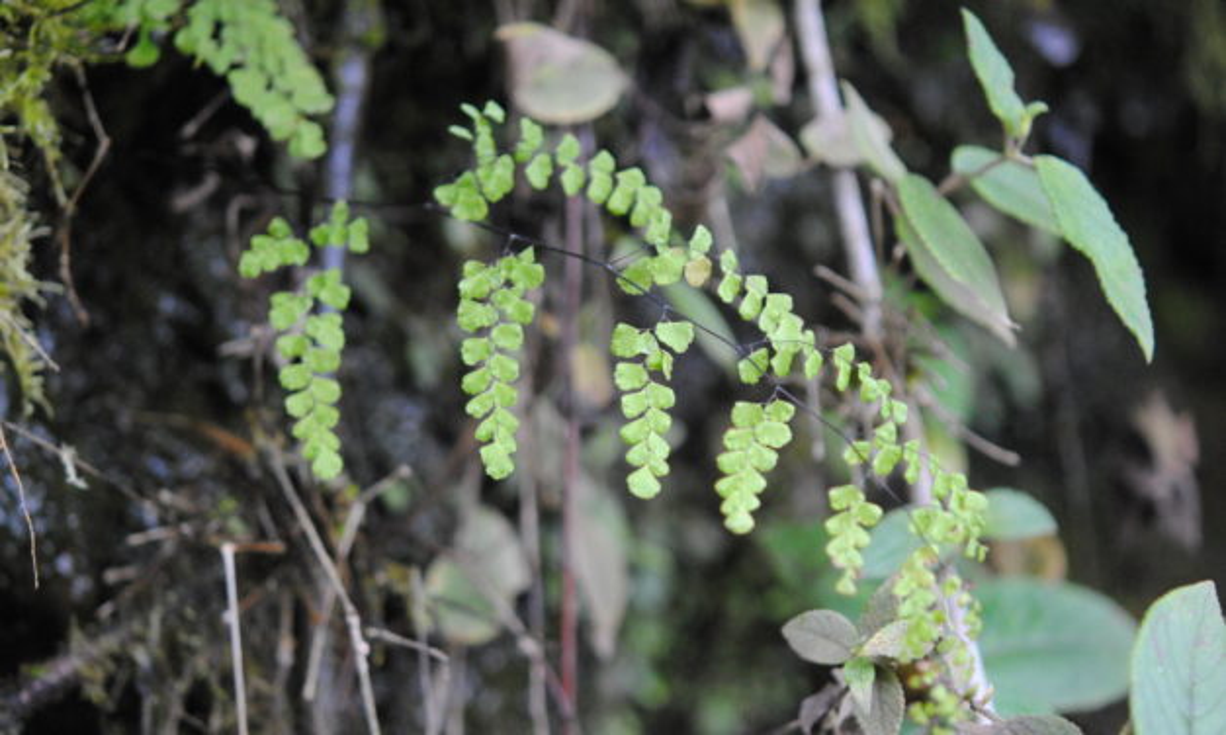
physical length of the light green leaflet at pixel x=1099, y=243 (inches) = 2
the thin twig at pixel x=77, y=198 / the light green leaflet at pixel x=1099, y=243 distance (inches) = 10
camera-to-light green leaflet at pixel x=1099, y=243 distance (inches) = 15
